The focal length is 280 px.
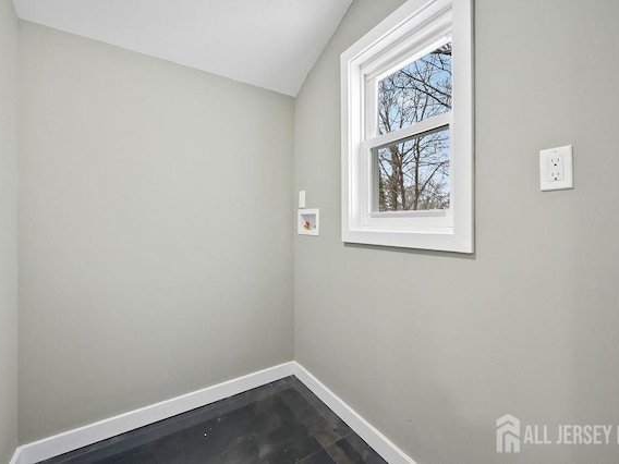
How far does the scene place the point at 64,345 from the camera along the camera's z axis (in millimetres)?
1468

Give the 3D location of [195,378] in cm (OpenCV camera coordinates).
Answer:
(-72, 92, 181)

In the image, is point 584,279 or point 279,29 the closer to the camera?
point 584,279

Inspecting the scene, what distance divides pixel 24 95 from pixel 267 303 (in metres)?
1.71

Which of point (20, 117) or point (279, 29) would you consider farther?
point (279, 29)

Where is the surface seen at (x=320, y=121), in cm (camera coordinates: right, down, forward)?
(8, -73, 187)

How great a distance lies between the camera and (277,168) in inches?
82.1

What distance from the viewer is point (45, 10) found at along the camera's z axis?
1364mm

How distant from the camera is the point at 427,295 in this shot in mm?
1203

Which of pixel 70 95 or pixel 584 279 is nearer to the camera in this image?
pixel 584 279

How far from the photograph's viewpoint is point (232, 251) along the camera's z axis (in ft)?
6.35

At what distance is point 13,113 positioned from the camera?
4.33ft

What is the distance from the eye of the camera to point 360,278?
1.55 m

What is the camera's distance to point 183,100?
1747 mm

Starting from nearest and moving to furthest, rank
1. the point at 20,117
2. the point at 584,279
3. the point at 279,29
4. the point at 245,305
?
the point at 584,279 < the point at 20,117 < the point at 279,29 < the point at 245,305

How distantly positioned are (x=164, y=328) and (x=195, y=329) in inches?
7.2

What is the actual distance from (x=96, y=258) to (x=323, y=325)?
1347 mm

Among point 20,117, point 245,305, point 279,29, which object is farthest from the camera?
point 245,305

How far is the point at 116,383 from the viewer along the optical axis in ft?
5.21

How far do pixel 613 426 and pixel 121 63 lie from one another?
2491 millimetres

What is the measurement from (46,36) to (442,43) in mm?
1890

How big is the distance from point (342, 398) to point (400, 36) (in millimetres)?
1968

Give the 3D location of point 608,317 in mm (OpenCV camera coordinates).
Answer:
(808, 231, 748)
